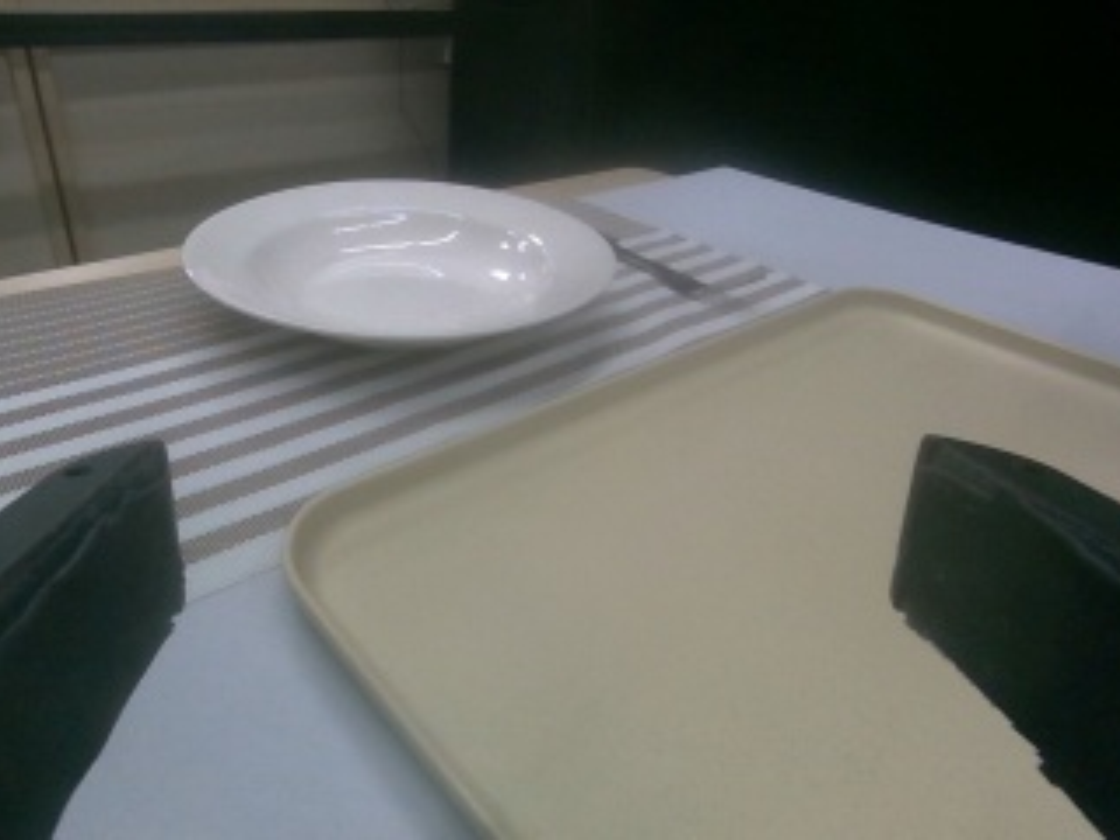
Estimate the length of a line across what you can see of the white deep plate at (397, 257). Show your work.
Actual span ≈ 20.8 cm
Edge pixels: (180, 262), (614, 262)
Apparent span = 614 - 180 = 434 px
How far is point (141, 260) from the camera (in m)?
0.435
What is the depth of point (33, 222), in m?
1.347
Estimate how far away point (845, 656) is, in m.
0.213
